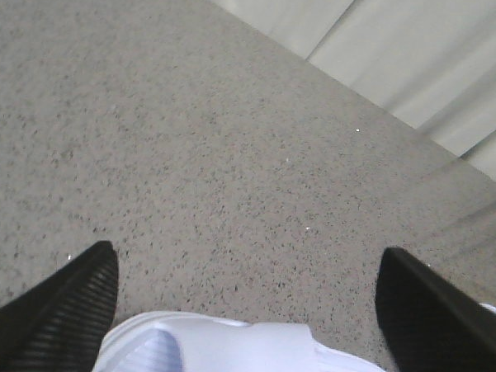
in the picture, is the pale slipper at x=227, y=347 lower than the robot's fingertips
yes
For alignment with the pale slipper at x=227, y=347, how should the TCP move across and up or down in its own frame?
1.2 centimeters to the left, 10.1 centimeters down
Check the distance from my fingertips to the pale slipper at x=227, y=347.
roughly 12.5 centimeters
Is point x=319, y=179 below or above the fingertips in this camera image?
above
